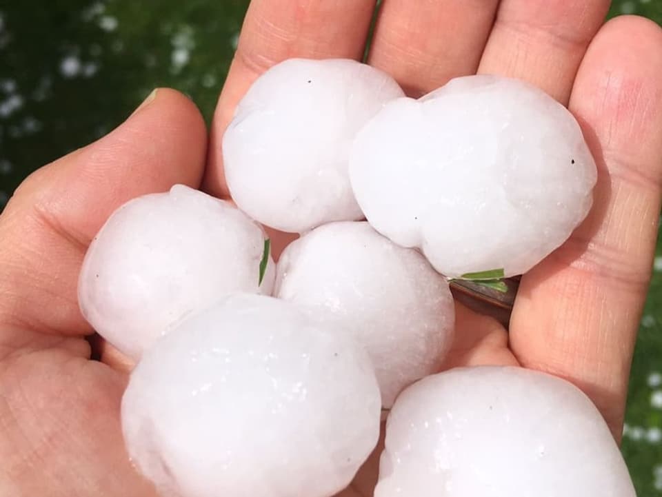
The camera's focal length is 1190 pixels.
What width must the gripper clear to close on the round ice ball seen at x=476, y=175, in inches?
1.5

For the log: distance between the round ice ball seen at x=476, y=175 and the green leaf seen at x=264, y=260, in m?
0.038

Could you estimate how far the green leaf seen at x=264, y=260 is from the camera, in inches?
7.8

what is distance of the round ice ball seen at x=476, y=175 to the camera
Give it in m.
0.188

